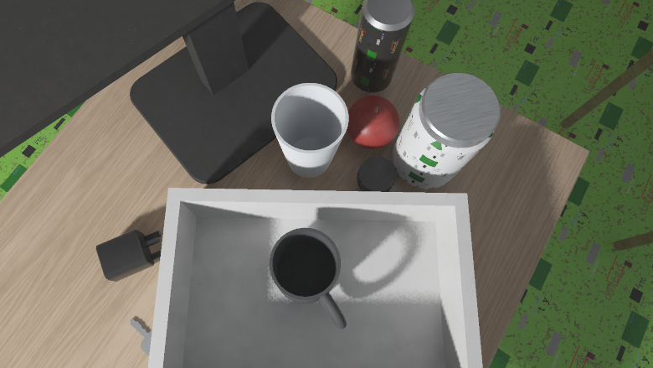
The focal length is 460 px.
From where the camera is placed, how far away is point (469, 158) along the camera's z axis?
456mm

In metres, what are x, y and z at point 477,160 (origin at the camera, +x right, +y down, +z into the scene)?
(0.181, -0.028, 0.557)

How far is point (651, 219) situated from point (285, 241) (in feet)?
4.309

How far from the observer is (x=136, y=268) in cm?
47.8

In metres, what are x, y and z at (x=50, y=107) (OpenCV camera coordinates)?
(-0.230, -0.064, 0.373)

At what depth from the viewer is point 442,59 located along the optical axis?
1.471 metres

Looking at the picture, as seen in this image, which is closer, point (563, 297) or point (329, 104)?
point (329, 104)

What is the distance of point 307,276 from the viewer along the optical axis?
0.501m

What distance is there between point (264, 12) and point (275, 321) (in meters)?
0.386

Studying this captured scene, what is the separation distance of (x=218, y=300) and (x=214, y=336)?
3.7 cm

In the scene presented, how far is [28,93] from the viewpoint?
1.134 ft

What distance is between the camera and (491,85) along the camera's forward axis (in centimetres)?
145.0

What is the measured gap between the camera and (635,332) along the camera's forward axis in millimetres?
1248

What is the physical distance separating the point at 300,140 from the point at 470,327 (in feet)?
0.904

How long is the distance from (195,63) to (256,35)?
107 mm

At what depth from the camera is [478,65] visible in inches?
57.83

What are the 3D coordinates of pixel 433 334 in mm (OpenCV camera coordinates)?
(113, 160, 493)

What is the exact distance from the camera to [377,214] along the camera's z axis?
49.7cm

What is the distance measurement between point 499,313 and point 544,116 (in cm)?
109.5

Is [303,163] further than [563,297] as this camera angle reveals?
No
